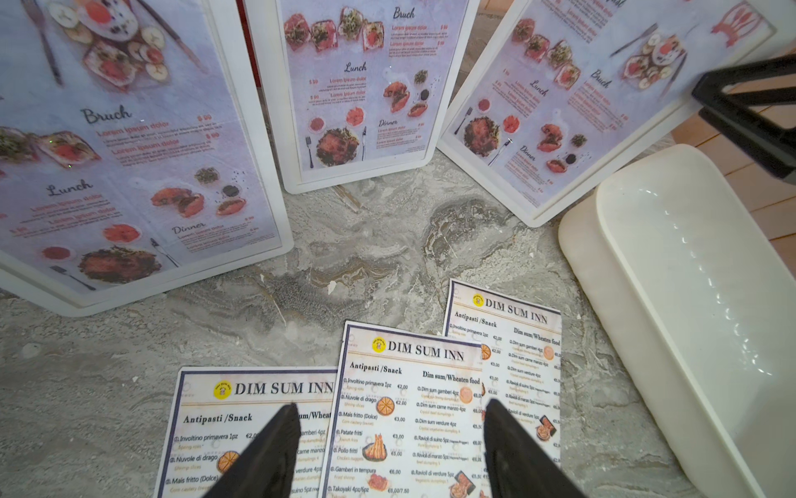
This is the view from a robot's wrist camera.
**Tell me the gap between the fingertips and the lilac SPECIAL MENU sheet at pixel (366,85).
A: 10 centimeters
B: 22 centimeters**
B

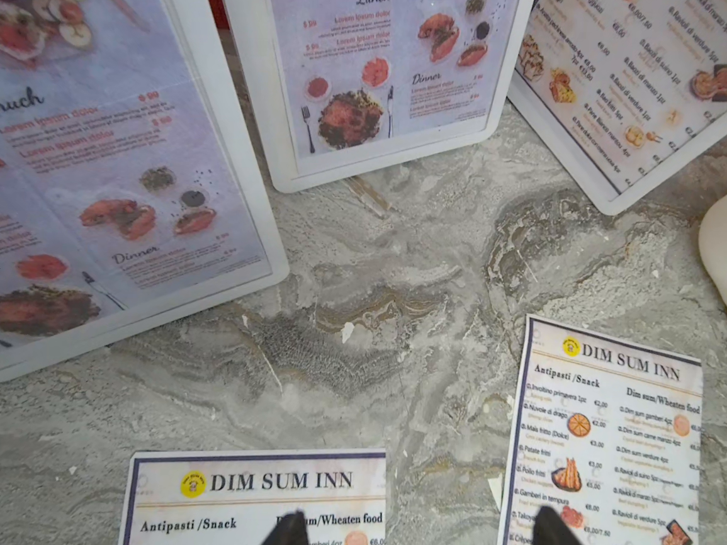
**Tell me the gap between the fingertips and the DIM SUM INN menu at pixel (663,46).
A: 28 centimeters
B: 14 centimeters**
A

